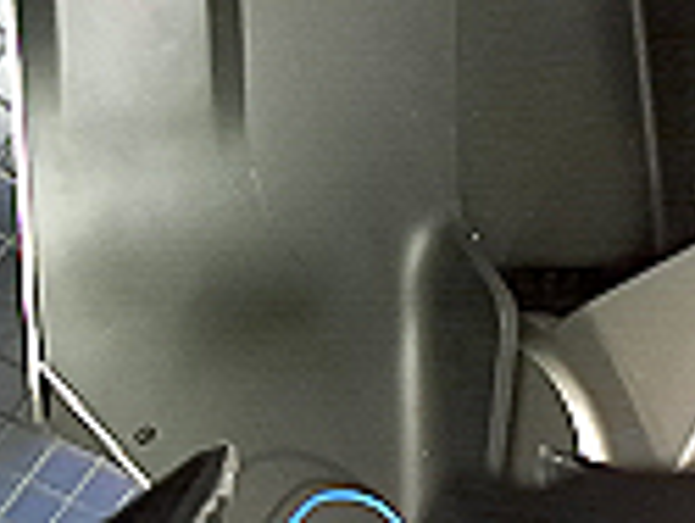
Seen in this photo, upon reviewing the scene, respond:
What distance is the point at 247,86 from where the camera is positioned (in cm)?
24.3

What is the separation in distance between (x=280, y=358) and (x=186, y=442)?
0.206ft

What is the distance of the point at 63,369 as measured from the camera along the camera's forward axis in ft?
0.71

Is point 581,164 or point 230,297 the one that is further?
point 581,164

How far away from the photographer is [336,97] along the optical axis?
0.861 ft

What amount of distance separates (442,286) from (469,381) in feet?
0.17

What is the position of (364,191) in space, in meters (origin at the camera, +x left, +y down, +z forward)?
(-0.008, -0.037, 0.271)

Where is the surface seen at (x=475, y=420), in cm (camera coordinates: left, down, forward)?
(-6.6, 8.3, 26.5)

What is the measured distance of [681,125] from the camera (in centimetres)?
37.7

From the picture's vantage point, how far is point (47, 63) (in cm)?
20.7

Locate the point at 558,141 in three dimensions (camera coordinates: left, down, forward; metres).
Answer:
(-0.146, -0.083, 0.365)

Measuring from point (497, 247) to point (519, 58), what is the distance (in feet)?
0.43

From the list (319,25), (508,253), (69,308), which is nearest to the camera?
(69,308)

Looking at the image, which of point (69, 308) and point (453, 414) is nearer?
point (69, 308)

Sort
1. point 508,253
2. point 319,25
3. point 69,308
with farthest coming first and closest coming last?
point 508,253 → point 319,25 → point 69,308

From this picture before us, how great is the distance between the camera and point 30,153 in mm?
206

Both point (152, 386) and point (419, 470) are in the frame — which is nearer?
point (152, 386)

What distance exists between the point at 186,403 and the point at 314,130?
15.3cm

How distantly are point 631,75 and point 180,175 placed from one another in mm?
340

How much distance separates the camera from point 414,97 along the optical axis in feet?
0.92

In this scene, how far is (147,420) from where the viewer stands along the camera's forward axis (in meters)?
0.23

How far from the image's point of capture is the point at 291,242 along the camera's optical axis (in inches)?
10.09

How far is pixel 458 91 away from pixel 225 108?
16.8cm
